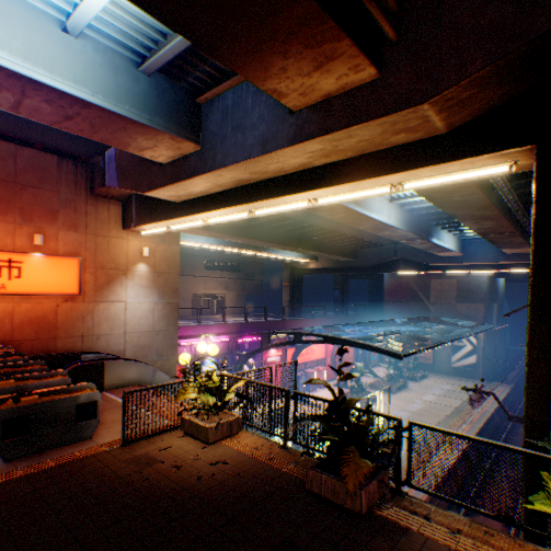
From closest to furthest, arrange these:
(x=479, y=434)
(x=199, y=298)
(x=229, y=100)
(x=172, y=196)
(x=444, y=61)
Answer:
1. (x=444, y=61)
2. (x=229, y=100)
3. (x=172, y=196)
4. (x=479, y=434)
5. (x=199, y=298)

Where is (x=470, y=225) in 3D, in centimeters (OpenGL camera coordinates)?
(1117, 283, -2093)

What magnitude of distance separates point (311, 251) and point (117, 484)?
3057 centimetres

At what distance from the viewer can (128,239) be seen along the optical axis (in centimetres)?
1662

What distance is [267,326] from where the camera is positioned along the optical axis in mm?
30844

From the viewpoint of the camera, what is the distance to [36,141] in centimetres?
1386

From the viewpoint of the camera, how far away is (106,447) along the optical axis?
282 inches

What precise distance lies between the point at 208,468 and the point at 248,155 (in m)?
7.34

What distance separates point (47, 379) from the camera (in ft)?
27.9

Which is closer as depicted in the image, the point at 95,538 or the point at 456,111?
the point at 95,538

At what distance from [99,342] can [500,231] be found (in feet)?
78.3

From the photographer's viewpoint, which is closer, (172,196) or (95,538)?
(95,538)

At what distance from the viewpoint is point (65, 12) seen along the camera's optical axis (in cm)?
763

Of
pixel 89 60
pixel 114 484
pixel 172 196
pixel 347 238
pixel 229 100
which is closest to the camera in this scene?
pixel 114 484

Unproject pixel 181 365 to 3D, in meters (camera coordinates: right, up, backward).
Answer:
(-6.54, -6.23, -23.56)

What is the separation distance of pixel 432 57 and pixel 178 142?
21.9ft

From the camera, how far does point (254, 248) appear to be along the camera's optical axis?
3653 cm

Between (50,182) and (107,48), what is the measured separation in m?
7.88

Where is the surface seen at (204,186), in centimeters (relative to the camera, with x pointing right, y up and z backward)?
(-234, 285, -1149)

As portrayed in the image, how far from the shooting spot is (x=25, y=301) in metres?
13.3

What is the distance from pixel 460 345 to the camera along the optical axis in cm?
4308

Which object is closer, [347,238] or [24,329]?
[24,329]

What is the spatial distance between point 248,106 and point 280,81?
2.22m
